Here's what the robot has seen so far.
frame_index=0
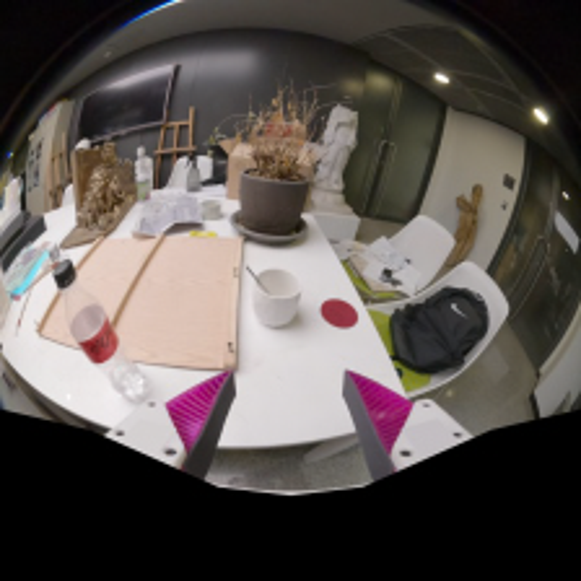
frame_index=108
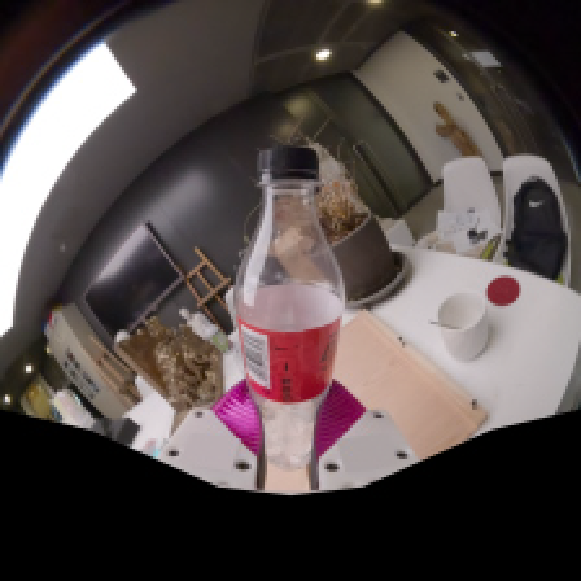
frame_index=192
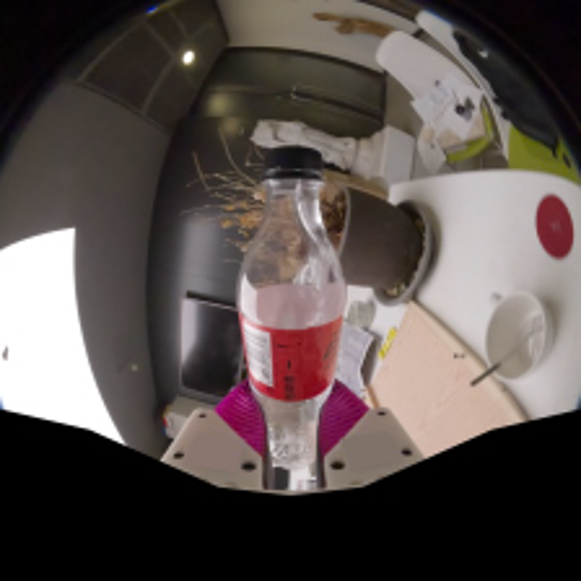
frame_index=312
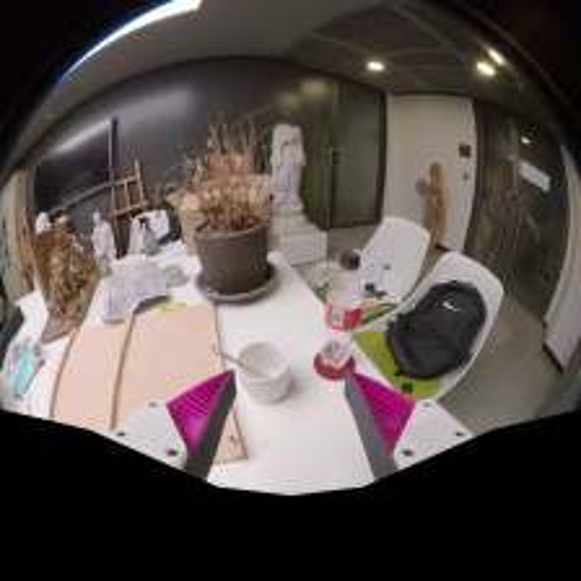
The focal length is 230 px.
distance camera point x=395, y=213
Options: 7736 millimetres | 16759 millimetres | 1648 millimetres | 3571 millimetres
3571 millimetres
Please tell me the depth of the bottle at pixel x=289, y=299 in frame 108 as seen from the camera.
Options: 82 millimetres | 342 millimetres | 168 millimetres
82 millimetres
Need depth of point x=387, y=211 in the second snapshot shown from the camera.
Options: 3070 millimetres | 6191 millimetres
3070 millimetres
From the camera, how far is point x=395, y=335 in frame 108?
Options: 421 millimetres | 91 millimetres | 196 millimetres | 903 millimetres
421 millimetres
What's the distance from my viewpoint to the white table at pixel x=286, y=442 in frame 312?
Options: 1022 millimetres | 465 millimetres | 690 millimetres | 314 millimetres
314 millimetres
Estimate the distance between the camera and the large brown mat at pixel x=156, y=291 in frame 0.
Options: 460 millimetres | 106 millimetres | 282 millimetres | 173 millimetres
460 millimetres
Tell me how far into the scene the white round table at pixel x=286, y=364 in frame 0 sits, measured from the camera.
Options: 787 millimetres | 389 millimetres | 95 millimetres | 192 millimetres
389 millimetres
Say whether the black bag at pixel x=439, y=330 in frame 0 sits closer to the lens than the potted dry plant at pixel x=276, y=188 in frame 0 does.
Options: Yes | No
No
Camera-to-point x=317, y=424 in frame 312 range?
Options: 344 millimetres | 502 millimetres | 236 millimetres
344 millimetres
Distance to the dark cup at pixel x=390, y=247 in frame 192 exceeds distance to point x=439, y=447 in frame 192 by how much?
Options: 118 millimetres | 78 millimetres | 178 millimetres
178 millimetres
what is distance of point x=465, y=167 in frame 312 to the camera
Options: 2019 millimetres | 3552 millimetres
2019 millimetres
